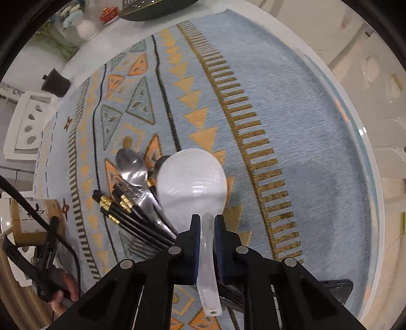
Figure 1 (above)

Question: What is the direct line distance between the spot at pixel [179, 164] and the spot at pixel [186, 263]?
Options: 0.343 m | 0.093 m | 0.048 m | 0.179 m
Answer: 0.093 m

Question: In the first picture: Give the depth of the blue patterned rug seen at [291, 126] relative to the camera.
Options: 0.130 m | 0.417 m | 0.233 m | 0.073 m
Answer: 0.130 m

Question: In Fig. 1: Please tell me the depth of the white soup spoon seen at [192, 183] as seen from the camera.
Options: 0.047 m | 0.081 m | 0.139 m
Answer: 0.139 m

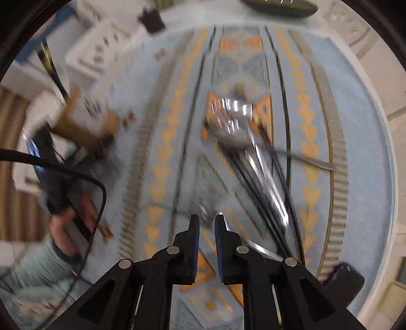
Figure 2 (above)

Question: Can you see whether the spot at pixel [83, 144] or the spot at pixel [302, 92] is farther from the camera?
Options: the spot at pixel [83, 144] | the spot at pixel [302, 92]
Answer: the spot at pixel [83, 144]

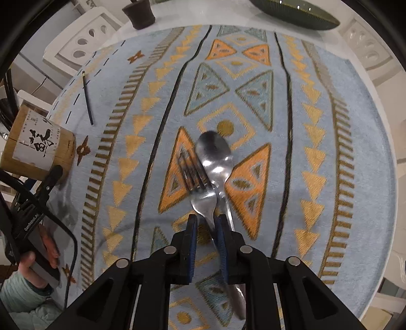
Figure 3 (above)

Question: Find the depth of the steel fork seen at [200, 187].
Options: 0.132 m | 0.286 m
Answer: 0.132 m

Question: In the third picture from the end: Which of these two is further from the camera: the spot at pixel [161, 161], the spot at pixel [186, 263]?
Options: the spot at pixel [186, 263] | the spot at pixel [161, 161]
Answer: the spot at pixel [161, 161]

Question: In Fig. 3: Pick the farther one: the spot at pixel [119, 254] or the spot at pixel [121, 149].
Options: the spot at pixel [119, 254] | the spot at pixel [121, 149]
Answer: the spot at pixel [121, 149]

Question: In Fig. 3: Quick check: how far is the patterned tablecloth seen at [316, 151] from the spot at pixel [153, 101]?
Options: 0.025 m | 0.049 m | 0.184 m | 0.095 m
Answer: 0.184 m

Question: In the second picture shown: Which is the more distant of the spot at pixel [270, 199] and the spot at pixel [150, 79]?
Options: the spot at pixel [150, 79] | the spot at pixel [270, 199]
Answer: the spot at pixel [150, 79]

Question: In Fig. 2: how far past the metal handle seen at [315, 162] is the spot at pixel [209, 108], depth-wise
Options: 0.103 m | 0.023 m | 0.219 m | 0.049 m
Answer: 0.049 m

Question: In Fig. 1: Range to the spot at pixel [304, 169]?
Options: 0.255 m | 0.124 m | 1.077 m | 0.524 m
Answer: 0.124 m

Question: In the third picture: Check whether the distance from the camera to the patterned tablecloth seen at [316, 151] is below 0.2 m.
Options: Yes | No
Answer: Yes

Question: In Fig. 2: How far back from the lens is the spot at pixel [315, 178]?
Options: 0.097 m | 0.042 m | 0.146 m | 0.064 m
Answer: 0.146 m

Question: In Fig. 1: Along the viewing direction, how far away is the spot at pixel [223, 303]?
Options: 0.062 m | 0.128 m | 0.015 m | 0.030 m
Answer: 0.128 m

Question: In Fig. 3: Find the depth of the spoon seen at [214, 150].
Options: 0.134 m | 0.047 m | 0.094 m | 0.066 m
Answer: 0.134 m

